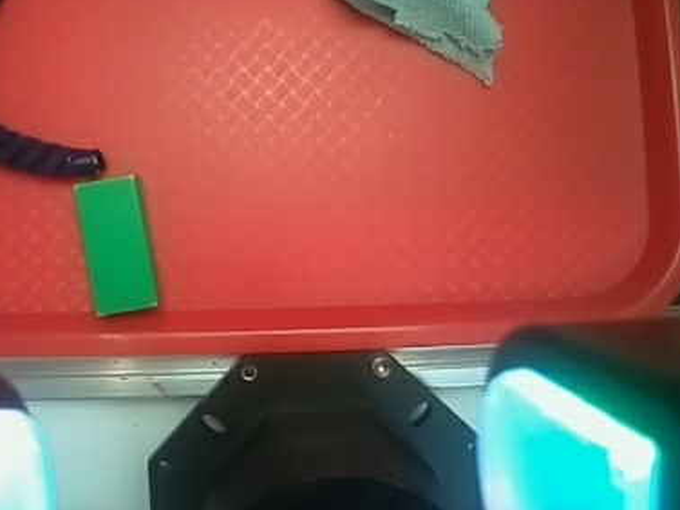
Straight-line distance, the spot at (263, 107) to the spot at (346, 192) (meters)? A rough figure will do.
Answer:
about 0.06 m
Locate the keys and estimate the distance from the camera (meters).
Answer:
I don't see the keys anywhere in the frame.
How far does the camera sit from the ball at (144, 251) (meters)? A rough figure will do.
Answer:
No ball in view, so I can't say.
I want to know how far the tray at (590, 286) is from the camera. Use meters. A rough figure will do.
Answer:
about 0.30 m
